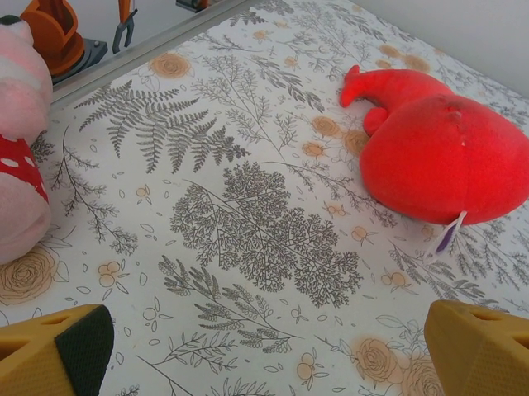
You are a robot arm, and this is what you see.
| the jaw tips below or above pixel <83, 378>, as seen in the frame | Above |
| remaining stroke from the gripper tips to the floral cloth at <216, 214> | 15.9 cm |
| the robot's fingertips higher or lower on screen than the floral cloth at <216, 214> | Lower |
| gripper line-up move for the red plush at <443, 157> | 12.4 cm to the right and 0.1 cm up |
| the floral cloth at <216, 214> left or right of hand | Left |
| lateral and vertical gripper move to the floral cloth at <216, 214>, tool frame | 3.9 cm to the left and 5.1 cm down |
